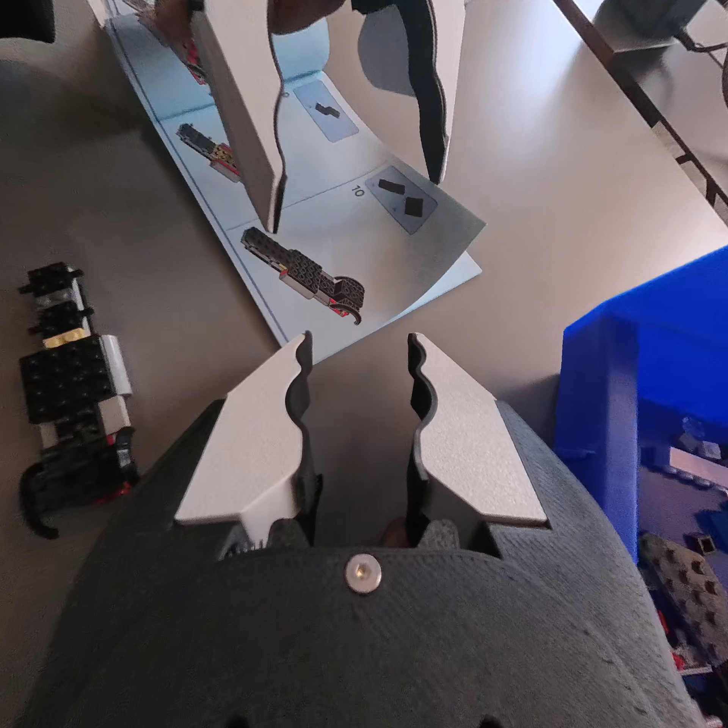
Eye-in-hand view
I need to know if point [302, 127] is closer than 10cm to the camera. No
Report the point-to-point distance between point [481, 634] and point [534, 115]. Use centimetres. 31.9
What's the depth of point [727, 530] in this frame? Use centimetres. 14.2
